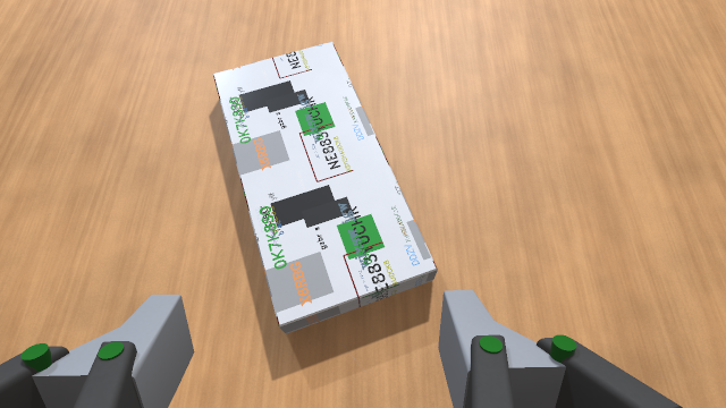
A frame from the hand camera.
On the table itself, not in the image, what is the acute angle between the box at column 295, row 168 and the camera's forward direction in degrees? 17
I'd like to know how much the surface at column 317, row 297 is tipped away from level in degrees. 0
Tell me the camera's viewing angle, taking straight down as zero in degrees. 27
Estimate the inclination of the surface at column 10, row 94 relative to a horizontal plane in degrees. 0
